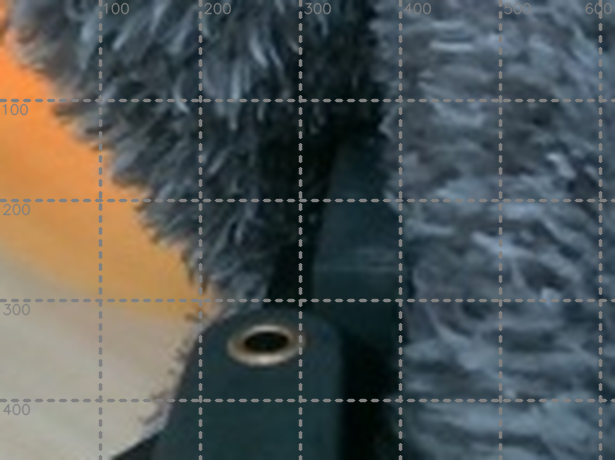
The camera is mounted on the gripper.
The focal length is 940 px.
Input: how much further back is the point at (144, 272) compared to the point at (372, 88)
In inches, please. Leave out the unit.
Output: 1.7
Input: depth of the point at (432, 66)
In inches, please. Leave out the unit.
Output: 3.0
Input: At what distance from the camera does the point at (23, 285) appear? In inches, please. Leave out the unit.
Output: 8.2
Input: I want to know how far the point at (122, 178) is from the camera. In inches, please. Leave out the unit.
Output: 3.7
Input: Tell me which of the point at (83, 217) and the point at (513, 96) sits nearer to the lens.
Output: point at (513, 96)
